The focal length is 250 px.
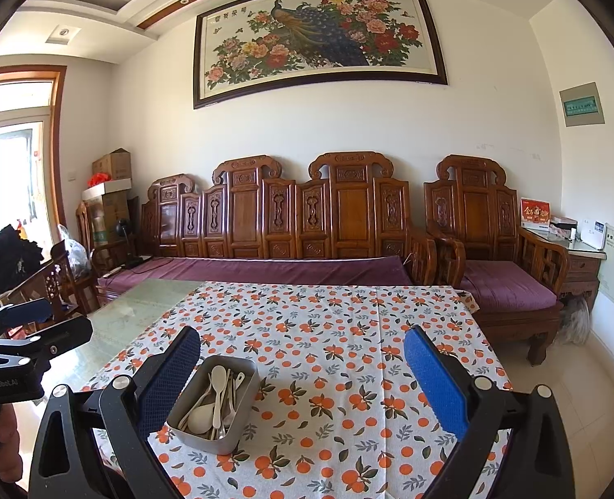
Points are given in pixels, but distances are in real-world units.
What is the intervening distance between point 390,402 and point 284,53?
192.3 cm

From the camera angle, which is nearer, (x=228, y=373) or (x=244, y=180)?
(x=228, y=373)

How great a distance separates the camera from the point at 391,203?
1.443 meters

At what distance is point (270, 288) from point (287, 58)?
4.963 feet

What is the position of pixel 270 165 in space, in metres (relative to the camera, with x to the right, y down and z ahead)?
(-0.239, -0.553, 1.580)

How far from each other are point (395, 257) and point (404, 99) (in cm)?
101.3

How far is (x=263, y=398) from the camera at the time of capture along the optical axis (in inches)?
17.02

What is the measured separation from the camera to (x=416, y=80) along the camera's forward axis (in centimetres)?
123.9

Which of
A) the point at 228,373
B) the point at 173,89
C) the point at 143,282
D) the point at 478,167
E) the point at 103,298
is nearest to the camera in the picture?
the point at 228,373

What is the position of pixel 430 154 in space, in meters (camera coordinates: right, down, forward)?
(0.779, -0.603, 1.378)

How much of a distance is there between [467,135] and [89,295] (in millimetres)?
3131

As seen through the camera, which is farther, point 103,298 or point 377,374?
point 103,298

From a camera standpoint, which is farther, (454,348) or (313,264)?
(313,264)

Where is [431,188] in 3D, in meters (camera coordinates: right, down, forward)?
(0.760, -0.380, 1.384)

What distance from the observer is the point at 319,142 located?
4.971 feet

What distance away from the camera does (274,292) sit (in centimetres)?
89.4

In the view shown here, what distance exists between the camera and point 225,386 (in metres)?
0.439

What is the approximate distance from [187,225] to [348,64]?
162.5cm

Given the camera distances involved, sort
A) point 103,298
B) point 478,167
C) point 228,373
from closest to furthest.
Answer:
1. point 228,373
2. point 478,167
3. point 103,298

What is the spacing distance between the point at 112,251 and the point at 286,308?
5.457 ft

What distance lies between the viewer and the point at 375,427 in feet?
1.138

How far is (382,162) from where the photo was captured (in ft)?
4.659

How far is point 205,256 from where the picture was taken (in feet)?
5.725
